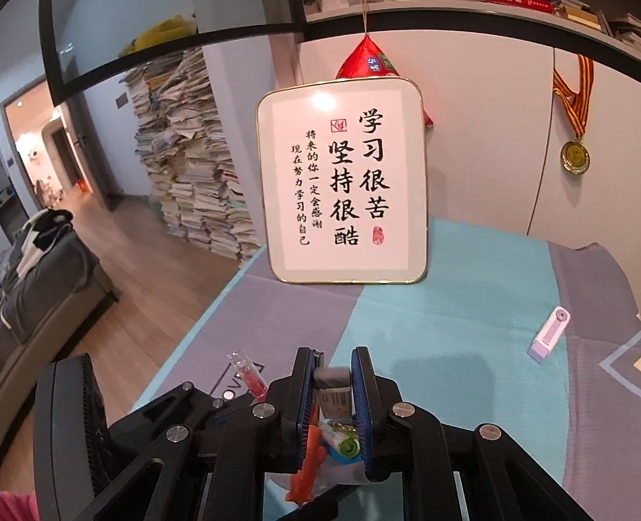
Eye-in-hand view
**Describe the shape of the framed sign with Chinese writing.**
Rectangle with rounded corners

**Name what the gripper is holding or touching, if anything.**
Possibly a small white-and-grey block between its jaws

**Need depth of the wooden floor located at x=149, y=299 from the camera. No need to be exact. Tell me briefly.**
121 cm, roughly.

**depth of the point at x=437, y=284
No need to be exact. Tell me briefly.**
It's 32 cm away.

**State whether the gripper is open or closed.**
The gripper is partly open, with a gap between its two jaws.

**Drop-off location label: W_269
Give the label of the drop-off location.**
The drop-off location is labelled W_269.

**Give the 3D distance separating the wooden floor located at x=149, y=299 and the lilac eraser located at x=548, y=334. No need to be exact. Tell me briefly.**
The distance is about 147 cm.

